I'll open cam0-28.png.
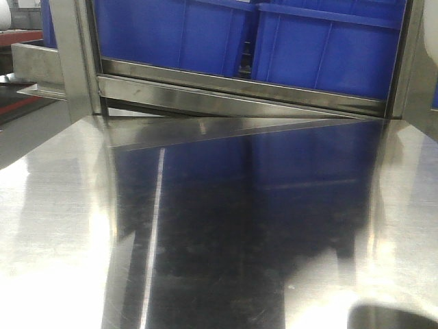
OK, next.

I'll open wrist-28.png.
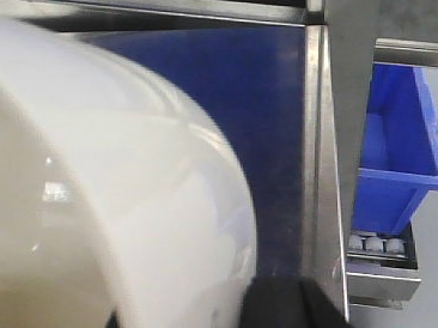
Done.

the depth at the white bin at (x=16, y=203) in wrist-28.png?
0.169 metres.
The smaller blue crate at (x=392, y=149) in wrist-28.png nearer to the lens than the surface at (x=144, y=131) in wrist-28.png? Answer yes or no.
No.
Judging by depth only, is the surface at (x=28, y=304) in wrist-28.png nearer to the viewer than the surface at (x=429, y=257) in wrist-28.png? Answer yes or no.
Yes.
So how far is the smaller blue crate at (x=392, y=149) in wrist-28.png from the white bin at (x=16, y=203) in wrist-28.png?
Estimated: 1.092 metres.
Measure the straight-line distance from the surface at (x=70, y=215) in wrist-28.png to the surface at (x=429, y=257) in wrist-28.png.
Approximately 1.222 metres.
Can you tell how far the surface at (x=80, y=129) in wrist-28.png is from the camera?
The camera is 0.086 metres from the surface at (x=80, y=129) in wrist-28.png.
